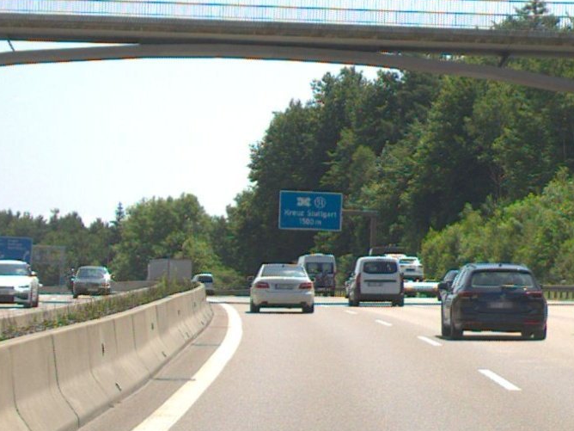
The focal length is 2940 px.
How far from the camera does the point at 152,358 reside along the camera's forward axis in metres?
33.5

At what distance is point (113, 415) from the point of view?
2649 centimetres

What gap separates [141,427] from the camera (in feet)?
82.9

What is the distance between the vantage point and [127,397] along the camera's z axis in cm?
2821

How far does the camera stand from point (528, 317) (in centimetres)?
5329

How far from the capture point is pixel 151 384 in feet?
101

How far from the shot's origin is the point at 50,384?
22.9 m
